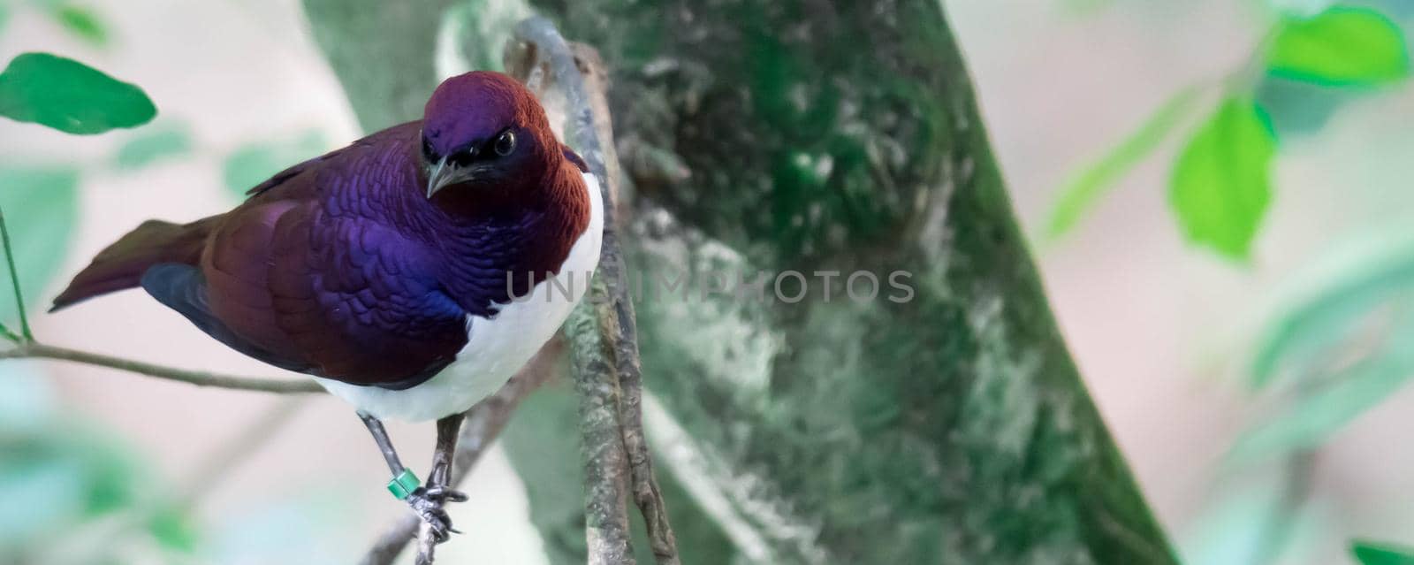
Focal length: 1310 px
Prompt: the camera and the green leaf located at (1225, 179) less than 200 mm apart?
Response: No

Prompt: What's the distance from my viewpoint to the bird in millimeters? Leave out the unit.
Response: 336

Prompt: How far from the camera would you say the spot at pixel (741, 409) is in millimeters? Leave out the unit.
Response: 408

